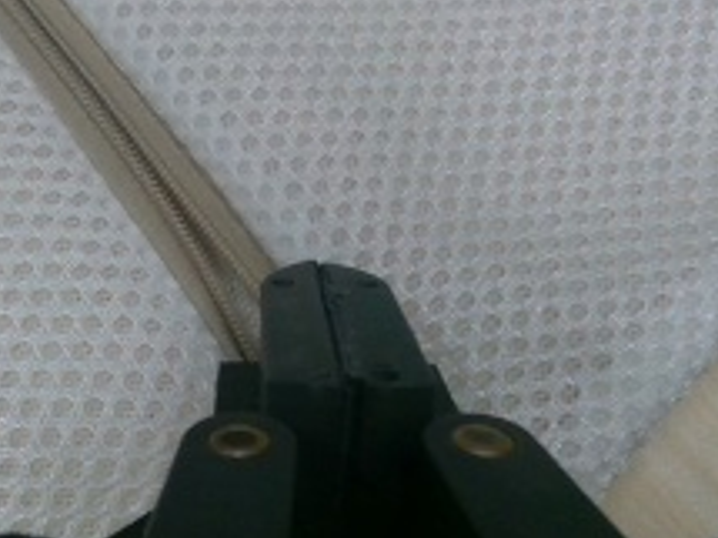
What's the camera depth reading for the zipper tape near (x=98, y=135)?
I'd say 11.9 cm.
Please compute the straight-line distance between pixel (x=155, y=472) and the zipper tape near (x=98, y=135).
5.8 cm
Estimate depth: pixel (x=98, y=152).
About 11.8 cm from the camera.
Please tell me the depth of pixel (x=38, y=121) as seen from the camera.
About 11.8 cm.
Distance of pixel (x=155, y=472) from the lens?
Close to 9.5 cm.
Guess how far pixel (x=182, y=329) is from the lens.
Approximately 10.3 cm.
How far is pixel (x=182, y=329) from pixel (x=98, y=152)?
About 3.7 cm.
